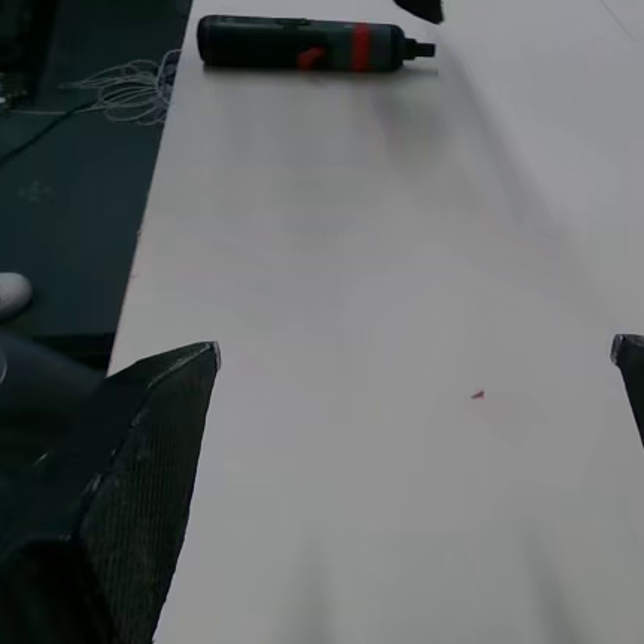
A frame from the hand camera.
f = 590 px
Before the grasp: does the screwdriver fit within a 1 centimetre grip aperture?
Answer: no
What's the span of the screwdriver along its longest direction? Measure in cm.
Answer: 16.9
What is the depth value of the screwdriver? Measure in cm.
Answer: 41.3
